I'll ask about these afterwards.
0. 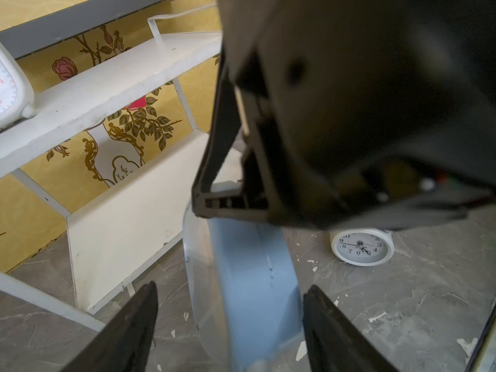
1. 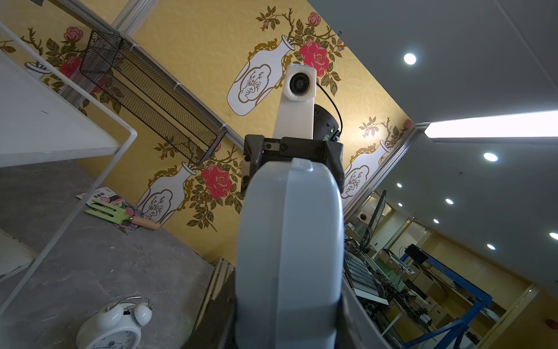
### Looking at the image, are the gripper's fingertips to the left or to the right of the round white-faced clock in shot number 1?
Right.

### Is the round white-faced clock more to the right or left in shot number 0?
Right.

